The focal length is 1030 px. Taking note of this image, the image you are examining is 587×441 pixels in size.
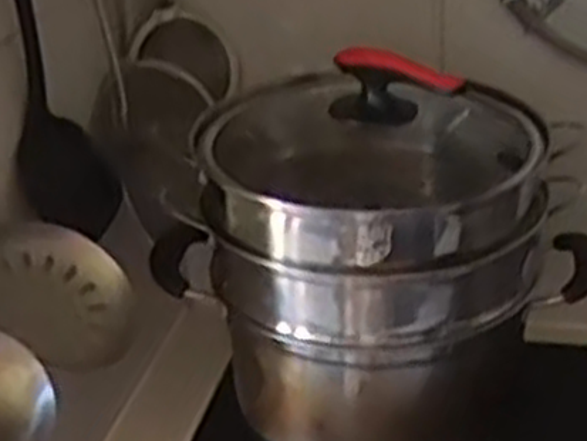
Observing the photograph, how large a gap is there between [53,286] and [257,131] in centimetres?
17.8

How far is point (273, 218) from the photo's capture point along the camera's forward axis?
2.137 feet

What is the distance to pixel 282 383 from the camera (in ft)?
2.342

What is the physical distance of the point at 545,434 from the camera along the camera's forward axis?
3.265 feet

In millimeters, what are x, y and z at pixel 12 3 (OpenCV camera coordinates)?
(-180, -141, 694)

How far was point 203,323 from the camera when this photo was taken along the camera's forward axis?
0.876 meters

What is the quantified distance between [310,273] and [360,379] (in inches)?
3.40

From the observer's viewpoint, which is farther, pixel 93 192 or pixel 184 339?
pixel 184 339

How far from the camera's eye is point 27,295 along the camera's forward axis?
0.709m

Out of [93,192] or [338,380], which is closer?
[338,380]

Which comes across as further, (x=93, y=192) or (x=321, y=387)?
(x=93, y=192)

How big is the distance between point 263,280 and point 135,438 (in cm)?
29.0

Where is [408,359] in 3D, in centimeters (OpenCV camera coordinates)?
(7.6, 9.1, 68.0)

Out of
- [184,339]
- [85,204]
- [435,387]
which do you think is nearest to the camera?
[435,387]

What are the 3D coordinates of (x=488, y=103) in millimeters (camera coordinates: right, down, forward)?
(149, -90, 776)

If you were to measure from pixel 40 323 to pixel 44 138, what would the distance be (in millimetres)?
140

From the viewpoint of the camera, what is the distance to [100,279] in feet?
2.412

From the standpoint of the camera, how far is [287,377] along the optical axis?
27.94 inches

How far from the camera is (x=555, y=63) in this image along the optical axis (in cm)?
92.8

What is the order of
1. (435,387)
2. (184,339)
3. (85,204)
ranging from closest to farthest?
(435,387) < (85,204) < (184,339)

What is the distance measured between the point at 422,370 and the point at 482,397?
1.118 ft

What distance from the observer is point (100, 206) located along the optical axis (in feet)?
2.645

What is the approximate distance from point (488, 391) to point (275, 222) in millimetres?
435
